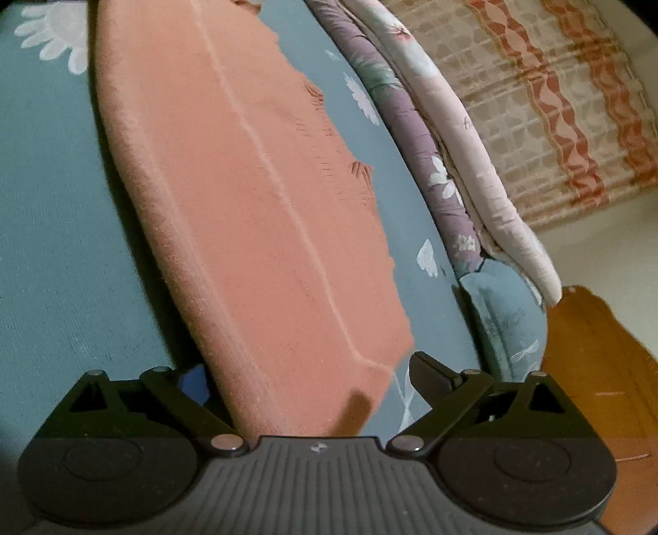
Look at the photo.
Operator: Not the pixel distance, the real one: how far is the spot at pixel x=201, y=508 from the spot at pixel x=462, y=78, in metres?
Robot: Around 2.525 meters, point to point.
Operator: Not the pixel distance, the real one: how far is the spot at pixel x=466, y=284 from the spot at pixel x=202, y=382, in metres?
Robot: Around 0.657 meters, point to point.
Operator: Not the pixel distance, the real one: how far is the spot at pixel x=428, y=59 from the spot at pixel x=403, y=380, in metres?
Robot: Around 0.834 meters, point to point.
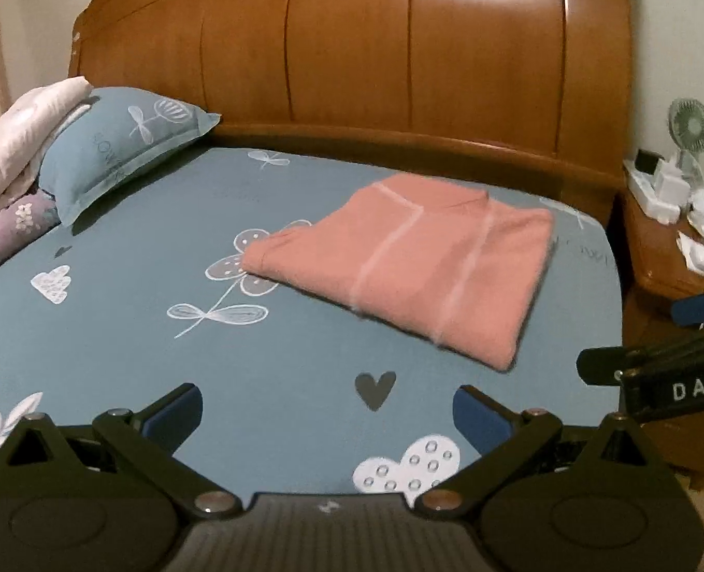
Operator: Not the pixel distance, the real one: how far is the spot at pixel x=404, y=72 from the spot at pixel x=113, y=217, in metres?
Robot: Around 0.600 meters, point to point.
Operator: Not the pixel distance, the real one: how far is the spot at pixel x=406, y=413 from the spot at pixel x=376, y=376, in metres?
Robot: Around 0.046 meters, point to point.
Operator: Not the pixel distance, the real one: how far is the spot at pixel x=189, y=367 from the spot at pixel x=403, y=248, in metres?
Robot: Around 0.245 meters, point to point.
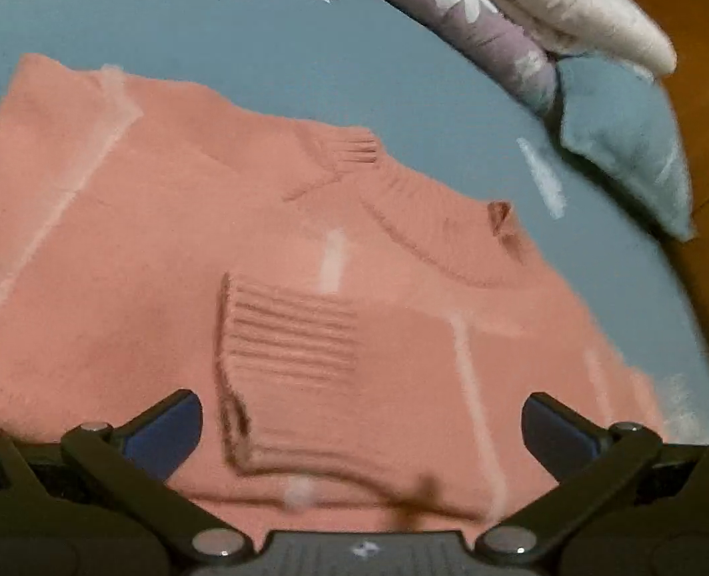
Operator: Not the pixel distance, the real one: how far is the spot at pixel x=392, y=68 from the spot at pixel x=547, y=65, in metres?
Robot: Around 0.441 meters, point to point.
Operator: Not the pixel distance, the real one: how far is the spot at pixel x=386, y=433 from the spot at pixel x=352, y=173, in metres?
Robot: Around 0.156 meters, point to point.
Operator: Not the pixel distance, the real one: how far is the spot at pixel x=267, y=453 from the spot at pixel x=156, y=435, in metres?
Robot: Around 0.045 meters, point to point.
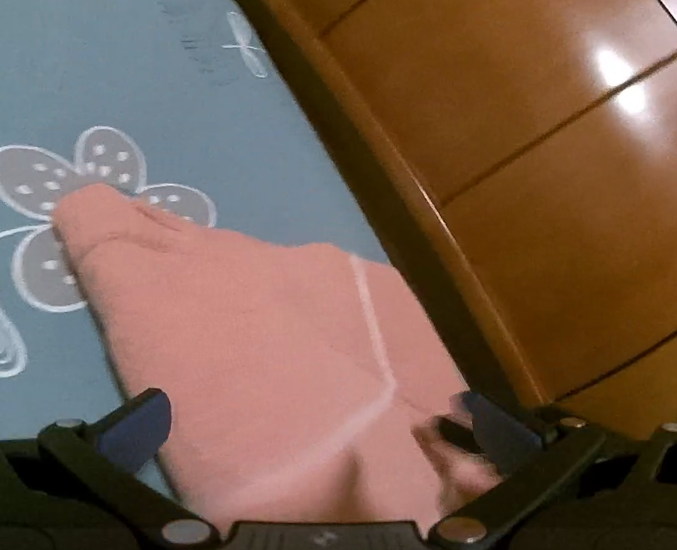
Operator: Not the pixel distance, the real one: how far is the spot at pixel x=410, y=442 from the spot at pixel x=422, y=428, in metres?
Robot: Around 0.018 meters, point to point.
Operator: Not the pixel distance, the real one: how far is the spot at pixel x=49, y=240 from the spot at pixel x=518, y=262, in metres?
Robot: Around 0.437 meters, point to point.
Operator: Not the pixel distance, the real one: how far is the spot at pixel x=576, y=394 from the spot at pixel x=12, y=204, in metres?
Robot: Around 0.541 meters, point to point.
